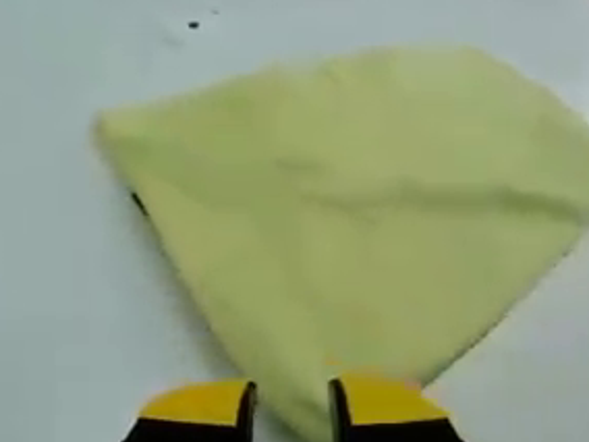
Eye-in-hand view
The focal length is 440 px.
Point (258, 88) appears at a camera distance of 0.30m.
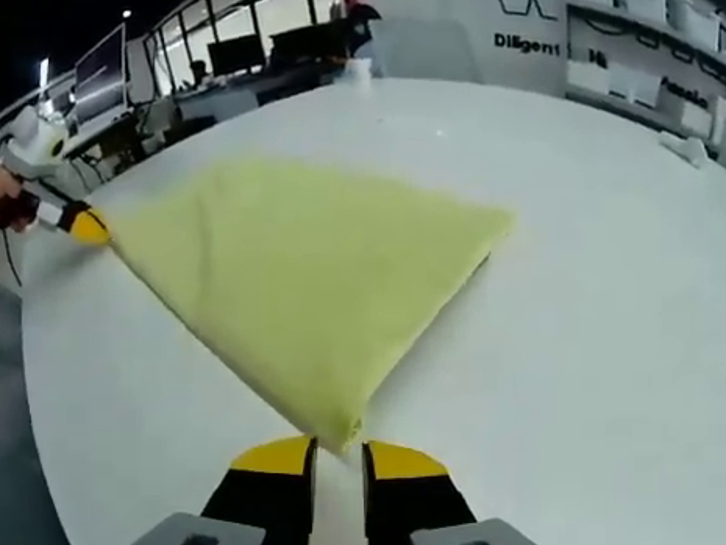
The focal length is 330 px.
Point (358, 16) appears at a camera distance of 1.87m.
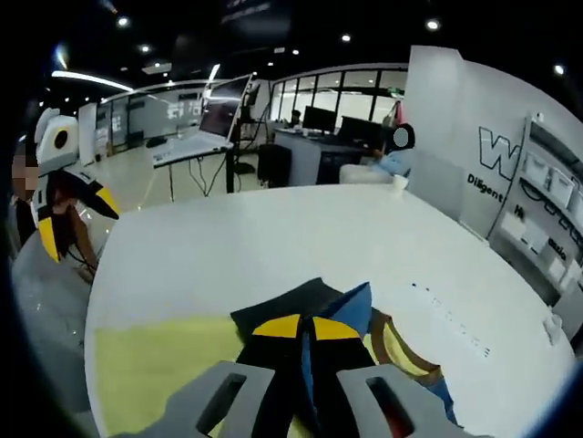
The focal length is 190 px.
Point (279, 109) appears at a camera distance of 5.62m.
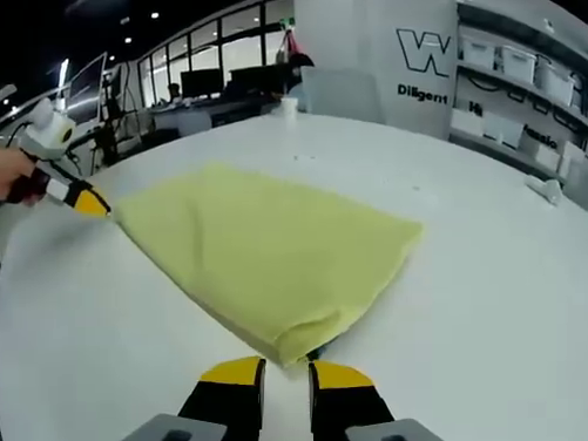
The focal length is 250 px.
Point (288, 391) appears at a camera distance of 0.12m.
